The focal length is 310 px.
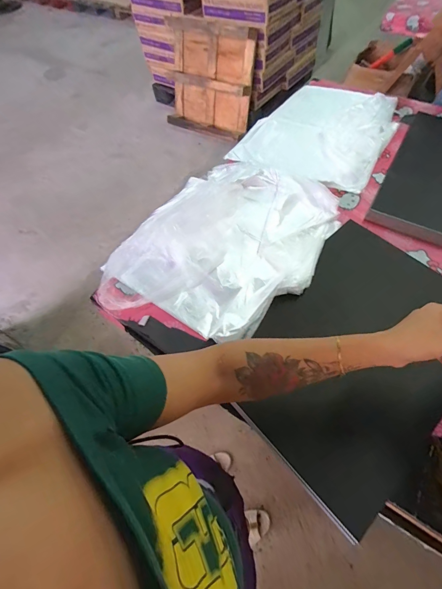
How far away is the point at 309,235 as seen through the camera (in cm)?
75.6

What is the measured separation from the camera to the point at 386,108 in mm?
1035

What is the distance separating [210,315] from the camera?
27.22 inches

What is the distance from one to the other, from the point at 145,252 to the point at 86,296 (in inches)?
57.51

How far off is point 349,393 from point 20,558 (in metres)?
0.531

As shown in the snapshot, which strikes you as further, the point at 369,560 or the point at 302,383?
the point at 369,560

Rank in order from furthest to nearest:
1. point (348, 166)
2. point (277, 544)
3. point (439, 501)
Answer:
point (277, 544)
point (348, 166)
point (439, 501)

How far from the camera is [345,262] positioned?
78.7 cm

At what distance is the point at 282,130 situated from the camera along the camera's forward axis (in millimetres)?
1042

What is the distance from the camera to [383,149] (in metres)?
0.962

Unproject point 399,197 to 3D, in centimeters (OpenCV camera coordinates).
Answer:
(79.3, -43.5, 130.2)

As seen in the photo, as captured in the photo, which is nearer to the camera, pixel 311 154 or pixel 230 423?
pixel 311 154

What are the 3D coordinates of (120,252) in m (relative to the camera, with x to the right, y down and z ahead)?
(-0.243, -0.104, 0.762)

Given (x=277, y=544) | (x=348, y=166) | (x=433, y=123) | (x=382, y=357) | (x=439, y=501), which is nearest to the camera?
(x=382, y=357)

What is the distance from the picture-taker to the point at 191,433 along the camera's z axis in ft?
4.674

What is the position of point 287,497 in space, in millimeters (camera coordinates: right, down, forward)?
(283, 854, 1350)

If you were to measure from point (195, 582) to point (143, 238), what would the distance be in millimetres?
652

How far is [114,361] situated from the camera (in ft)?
0.984

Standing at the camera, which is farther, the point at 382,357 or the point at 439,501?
the point at 439,501

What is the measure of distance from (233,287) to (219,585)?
516mm

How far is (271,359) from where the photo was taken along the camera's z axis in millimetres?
398

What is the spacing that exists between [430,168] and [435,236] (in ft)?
2.149

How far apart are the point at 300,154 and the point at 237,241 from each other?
47.0 centimetres
